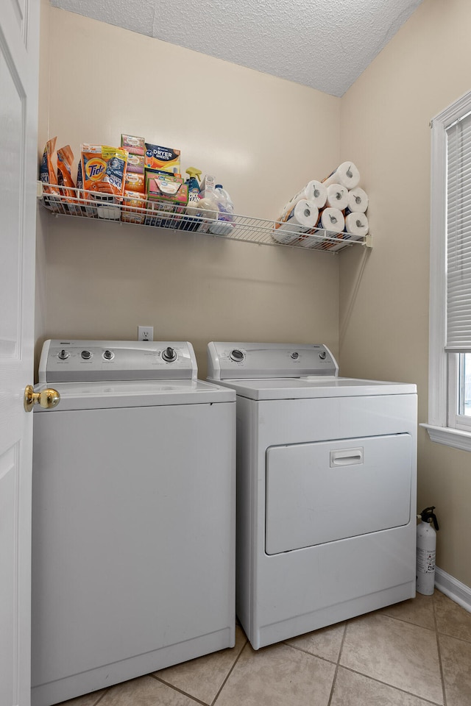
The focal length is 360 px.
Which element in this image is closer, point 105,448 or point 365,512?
point 105,448

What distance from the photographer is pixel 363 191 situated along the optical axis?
6.86ft

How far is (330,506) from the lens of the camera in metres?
1.36

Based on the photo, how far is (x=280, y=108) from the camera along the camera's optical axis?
2.22m

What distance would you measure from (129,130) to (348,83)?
141 centimetres

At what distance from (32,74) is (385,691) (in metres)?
1.96

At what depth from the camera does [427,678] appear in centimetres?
116

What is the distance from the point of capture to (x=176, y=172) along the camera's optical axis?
1714mm

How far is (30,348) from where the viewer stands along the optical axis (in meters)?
0.87

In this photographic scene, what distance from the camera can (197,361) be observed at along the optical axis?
6.58 ft

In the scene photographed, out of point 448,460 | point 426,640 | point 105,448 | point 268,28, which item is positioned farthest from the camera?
point 268,28

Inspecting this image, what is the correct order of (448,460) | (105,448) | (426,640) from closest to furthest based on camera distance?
1. (105,448)
2. (426,640)
3. (448,460)

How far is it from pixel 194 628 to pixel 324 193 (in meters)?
2.04

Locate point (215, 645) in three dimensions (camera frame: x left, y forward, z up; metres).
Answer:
(0.07, 1.25, -1.01)

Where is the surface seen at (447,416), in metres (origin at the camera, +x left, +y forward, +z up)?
(-0.96, 1.63, -0.29)

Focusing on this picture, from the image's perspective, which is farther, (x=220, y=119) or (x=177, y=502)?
(x=220, y=119)

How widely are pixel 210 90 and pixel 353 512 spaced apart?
2287mm

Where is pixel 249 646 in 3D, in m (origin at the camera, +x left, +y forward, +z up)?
(-0.05, 1.30, -1.06)

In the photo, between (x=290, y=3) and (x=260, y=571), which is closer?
(x=260, y=571)

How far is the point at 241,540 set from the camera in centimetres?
135

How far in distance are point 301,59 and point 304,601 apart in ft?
8.89

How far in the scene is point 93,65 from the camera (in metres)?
1.82

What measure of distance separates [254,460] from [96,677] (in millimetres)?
802
